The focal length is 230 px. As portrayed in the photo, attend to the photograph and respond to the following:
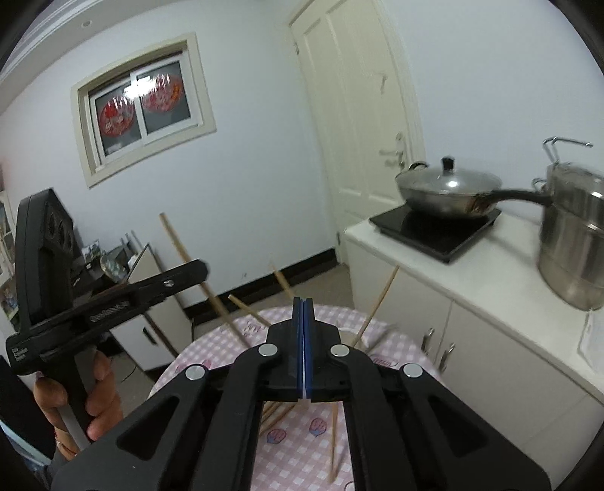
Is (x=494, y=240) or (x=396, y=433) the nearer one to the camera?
(x=396, y=433)

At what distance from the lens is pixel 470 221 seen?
1.595ft

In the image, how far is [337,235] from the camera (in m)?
1.882

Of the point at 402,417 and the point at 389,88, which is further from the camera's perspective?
the point at 389,88

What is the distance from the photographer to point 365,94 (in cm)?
95.0

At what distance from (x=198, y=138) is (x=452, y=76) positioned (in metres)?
1.463

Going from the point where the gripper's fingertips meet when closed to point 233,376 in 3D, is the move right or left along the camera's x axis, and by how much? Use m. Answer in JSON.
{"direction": "left", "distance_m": 0.022}

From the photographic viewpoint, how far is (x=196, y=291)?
1.669m

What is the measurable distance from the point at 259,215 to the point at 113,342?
5.520ft

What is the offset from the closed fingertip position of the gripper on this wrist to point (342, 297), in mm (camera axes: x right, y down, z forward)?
(292, 320, 1459)

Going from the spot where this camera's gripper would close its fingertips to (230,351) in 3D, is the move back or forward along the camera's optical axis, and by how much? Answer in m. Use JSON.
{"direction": "forward", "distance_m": 0.324}

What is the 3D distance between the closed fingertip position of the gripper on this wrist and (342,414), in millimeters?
275

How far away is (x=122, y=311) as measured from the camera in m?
0.087

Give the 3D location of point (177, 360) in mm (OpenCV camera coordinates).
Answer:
(-287, 265, 441)

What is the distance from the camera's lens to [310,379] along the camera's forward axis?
0.068 m

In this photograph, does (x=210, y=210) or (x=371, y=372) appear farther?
(x=210, y=210)

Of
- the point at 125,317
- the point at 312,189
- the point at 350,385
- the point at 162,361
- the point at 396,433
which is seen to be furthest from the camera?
the point at 312,189

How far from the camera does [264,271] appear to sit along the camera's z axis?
6.053ft

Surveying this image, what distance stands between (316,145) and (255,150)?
1.458 ft

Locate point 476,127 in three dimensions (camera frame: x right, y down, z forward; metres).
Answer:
(0.589, -0.399, 0.542)

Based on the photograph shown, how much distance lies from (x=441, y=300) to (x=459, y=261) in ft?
0.360

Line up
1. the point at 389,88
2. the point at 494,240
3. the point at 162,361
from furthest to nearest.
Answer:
1. the point at 162,361
2. the point at 389,88
3. the point at 494,240

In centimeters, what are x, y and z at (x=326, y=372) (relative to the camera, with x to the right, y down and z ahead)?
(0.9, 4.3, 7.1)

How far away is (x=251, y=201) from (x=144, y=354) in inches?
48.79

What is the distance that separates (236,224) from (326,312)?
1278 mm

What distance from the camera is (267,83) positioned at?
1.352 m

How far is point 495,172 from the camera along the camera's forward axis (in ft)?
1.789
